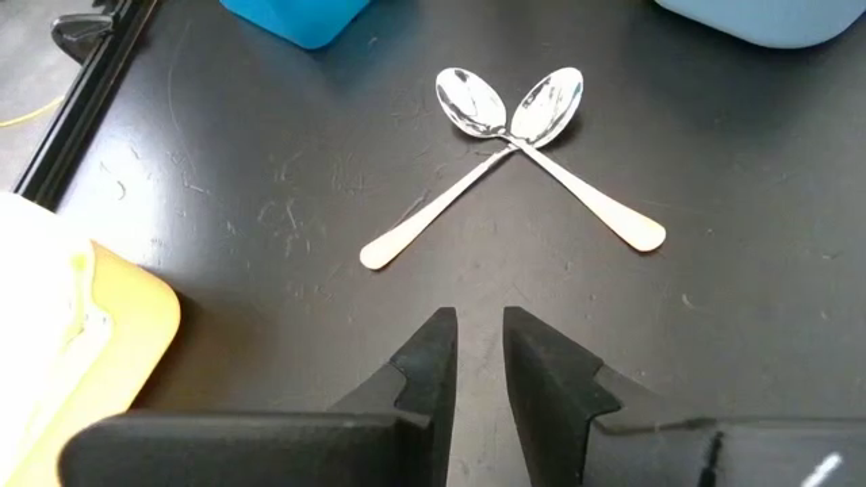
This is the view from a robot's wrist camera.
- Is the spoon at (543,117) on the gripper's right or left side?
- right
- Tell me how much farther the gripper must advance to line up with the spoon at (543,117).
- 0.17 meters
